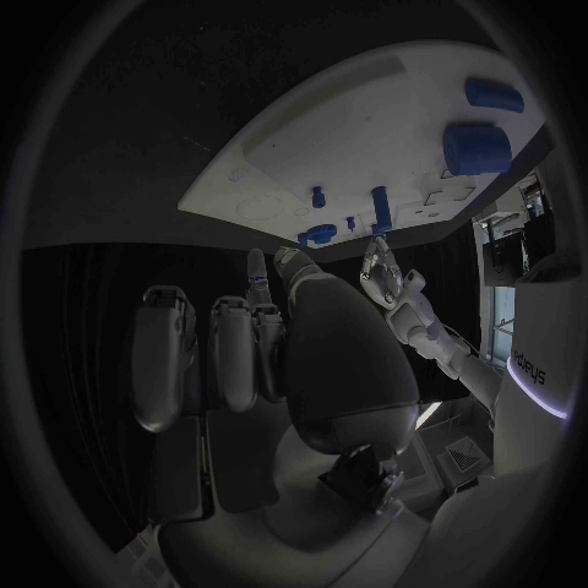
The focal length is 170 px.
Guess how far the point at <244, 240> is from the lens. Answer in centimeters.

32.5 cm

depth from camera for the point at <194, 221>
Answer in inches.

8.0 in

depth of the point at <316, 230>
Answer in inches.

11.7 in

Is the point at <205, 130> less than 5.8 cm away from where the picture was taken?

No

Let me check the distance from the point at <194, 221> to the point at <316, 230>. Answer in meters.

0.209 m

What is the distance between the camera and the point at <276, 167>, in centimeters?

11.1 cm

